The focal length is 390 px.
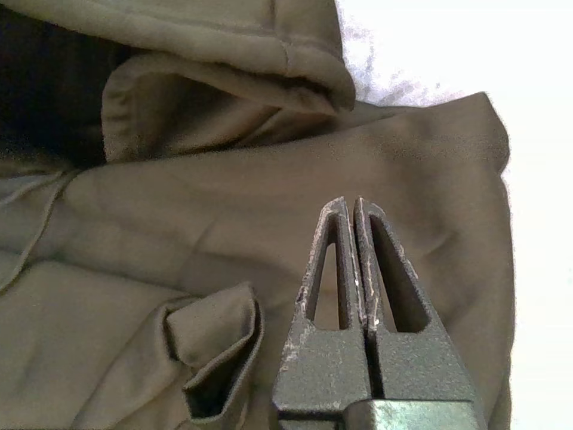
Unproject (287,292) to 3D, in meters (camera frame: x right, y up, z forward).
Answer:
(0.001, -0.050, 0.245)

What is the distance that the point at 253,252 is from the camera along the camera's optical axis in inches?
10.03

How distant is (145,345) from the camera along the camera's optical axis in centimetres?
24.2

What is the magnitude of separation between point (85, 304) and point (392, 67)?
260 mm

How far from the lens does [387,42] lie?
0.265m

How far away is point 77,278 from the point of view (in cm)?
26.2

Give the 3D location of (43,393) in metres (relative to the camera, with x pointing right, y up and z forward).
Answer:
(-0.153, -0.113, 0.252)

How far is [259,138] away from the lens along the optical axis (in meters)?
0.277

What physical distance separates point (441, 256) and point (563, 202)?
0.093m

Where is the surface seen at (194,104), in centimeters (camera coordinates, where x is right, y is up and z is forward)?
(-6.4, 7.8, 27.5)

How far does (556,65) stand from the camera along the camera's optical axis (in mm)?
244

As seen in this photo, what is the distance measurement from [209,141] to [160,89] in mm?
46

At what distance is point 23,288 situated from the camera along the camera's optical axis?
0.863 feet

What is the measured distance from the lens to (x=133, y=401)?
244mm

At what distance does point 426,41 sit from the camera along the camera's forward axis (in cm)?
26.1

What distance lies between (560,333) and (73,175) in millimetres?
346

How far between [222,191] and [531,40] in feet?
0.782
